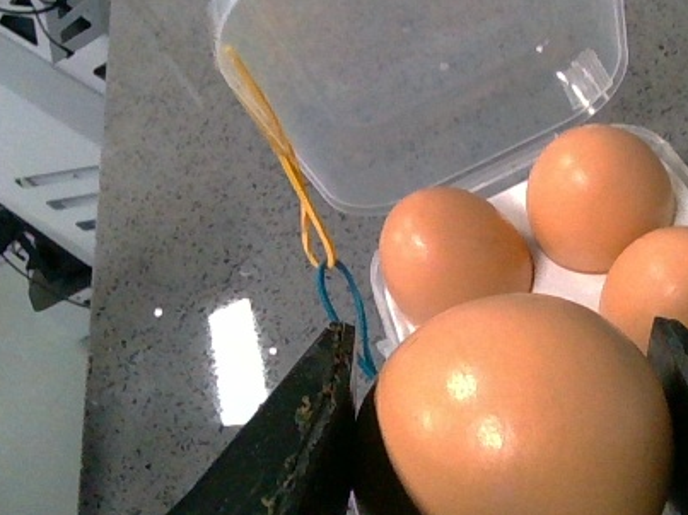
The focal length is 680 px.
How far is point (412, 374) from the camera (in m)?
0.086
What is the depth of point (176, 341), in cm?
27.8
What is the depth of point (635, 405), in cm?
8.1
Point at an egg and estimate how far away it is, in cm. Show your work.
Location: (600, 191)
Edge pixels: (537, 237), (652, 152)
Span in pixels = √((652 - 537)² + (237 - 152)²) = 143 px
Actual span ≈ 4.0 cm
Distance from the camera = focal length × actual span / span in pixels = 680 × 4.0 / 143 = 19.0 cm
